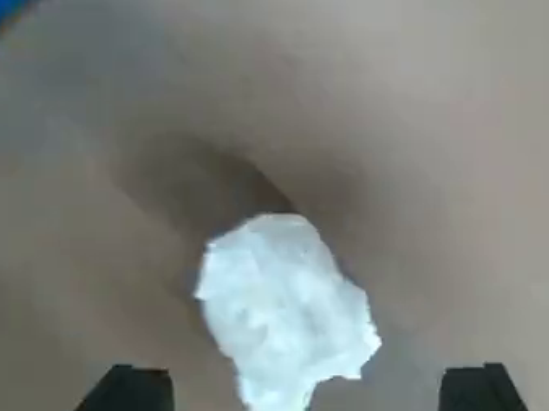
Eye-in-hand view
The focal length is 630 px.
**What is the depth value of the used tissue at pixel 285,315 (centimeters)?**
26.0

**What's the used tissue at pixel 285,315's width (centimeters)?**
6.2

